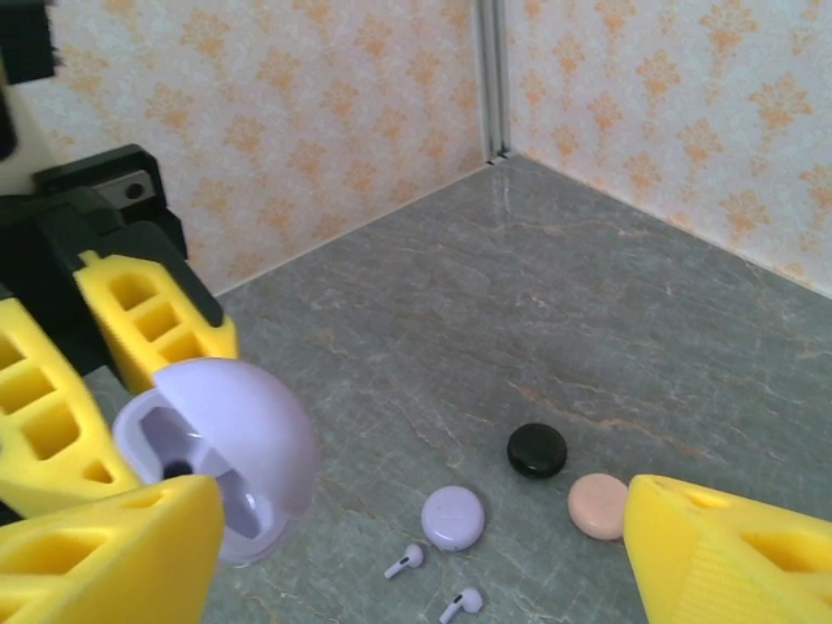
Operator: Is the lilac disc @ (454,516) sitting left or right of the fingertips? Use a full sentence.
Robot: The lilac disc @ (454,516) is positioned to the gripper's right.
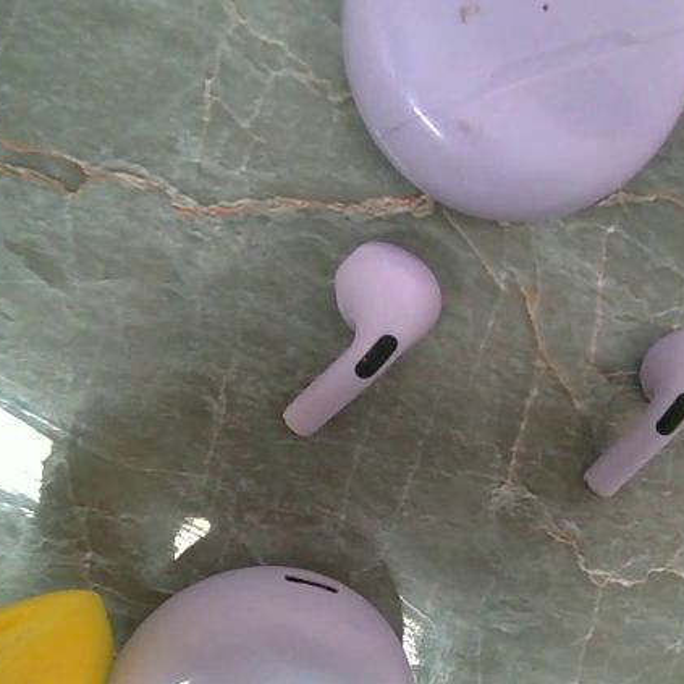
Operator: Is the lilac case @ (262,679) sitting left or right of the fingertips? Use a full sentence.
Robot: The lilac case @ (262,679) is positioned to the gripper's left.
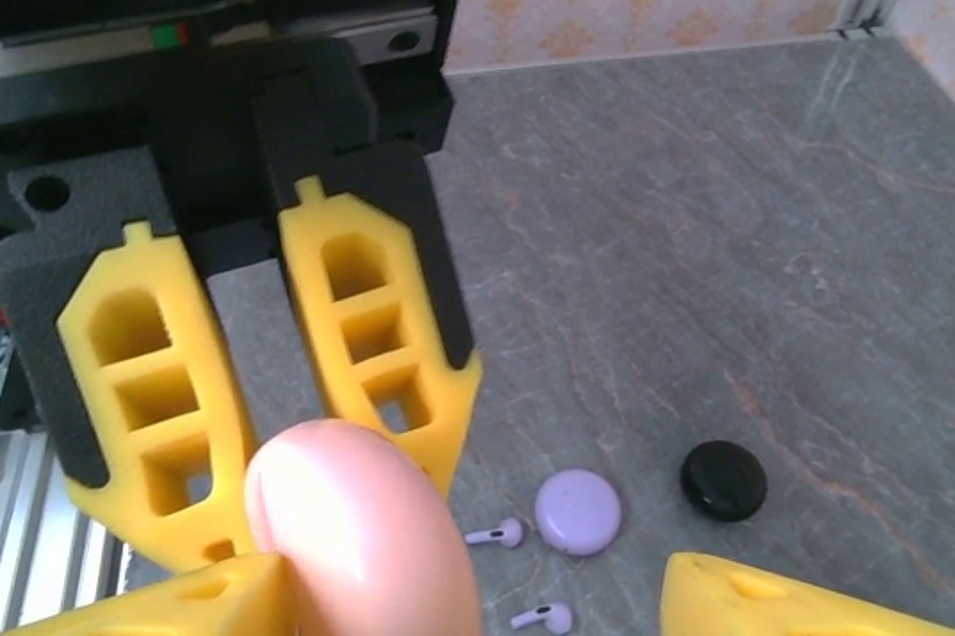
Operator: Is the case sitting left or right of the fingertips? Use a full sentence.
Robot: The case is positioned to the gripper's left.
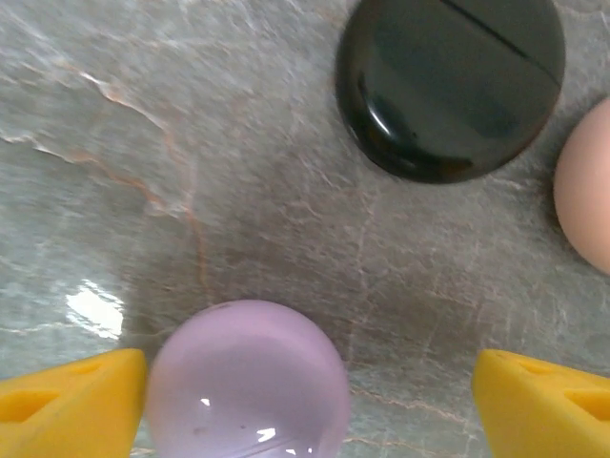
Operator: Is the black disc @ (448,86) sitting left or right of the fingertips? Use a full sentence.
Robot: The black disc @ (448,86) is positioned to the gripper's right.
